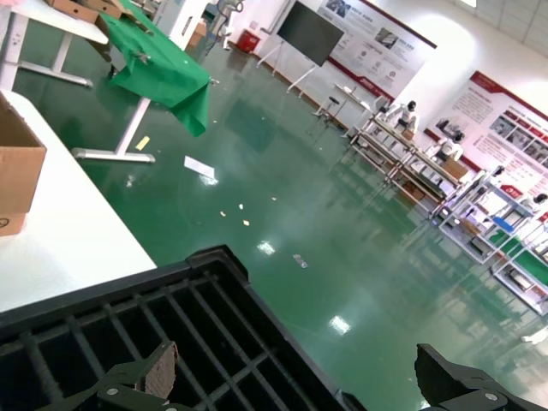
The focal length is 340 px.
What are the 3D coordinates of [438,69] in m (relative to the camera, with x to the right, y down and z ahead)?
(2.852, -2.414, 5.818)

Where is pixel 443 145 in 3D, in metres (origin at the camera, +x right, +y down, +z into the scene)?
(2.841, -1.058, 5.637)

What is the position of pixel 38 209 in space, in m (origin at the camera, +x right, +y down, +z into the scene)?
(-0.408, 0.003, 0.572)

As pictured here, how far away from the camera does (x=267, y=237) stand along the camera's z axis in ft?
7.753

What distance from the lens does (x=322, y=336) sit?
190.2 centimetres

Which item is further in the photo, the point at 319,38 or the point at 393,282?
the point at 319,38

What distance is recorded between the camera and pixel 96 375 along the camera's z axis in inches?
12.25

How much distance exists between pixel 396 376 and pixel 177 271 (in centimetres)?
200.2

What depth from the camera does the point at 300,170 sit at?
3.873m

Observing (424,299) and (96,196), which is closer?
(96,196)

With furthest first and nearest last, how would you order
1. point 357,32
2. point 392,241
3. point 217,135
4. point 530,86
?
point 357,32
point 530,86
point 392,241
point 217,135

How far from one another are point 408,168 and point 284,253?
416.3 cm

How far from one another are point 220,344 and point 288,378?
100mm

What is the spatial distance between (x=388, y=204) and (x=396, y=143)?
1.600m

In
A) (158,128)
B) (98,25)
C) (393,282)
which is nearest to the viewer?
(98,25)

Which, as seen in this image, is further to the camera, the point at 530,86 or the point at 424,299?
the point at 530,86

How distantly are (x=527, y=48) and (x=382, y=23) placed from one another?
236.9 centimetres

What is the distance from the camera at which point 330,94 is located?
6652 millimetres

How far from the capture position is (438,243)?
493.7 cm

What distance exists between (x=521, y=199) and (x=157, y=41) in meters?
5.643

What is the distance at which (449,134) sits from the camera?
5849 mm

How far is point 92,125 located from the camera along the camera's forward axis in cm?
218.0

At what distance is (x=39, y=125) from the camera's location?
78.5 centimetres
